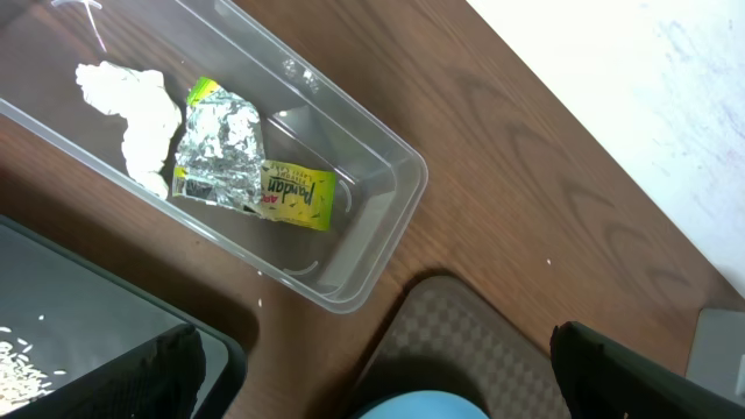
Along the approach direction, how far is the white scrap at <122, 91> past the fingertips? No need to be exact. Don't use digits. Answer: two hundred eleven millimetres
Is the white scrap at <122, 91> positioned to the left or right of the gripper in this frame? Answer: left
